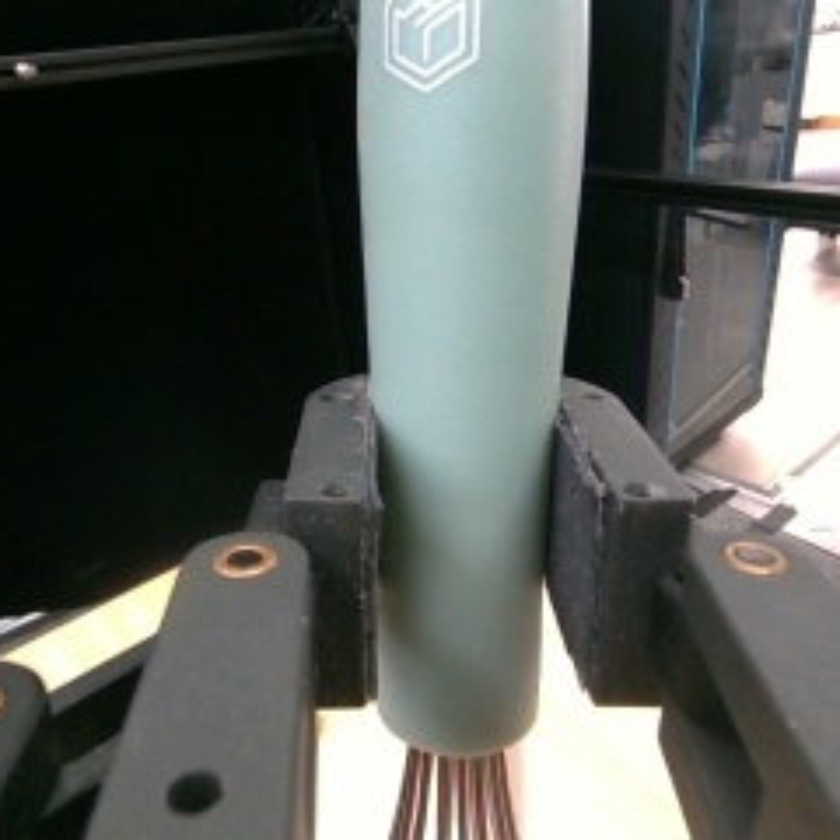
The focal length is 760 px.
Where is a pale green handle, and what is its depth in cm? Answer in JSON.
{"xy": [470, 75], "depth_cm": 7.6}
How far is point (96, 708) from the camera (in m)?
0.067
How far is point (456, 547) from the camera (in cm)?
9.2
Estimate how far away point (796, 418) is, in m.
2.099
